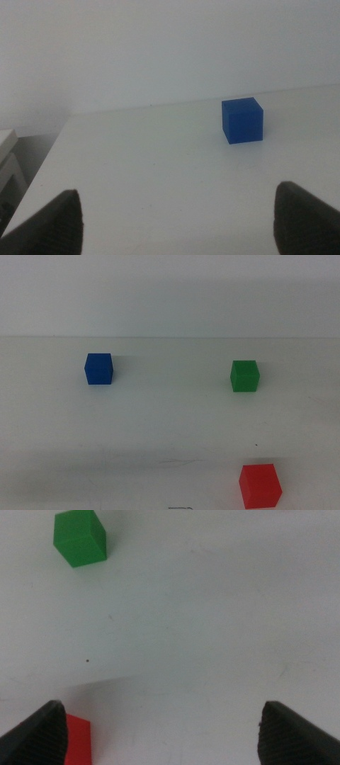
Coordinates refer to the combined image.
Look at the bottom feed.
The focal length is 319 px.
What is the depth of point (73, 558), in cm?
42.5
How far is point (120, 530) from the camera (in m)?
0.450
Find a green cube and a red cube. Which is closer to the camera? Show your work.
Green cube: at (81, 537), depth ≈ 39.1 cm
Red cube: at (77, 742), depth ≈ 31.0 cm
Depths: 31.0 < 39.1
Answer: red cube
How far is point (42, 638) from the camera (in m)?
0.409
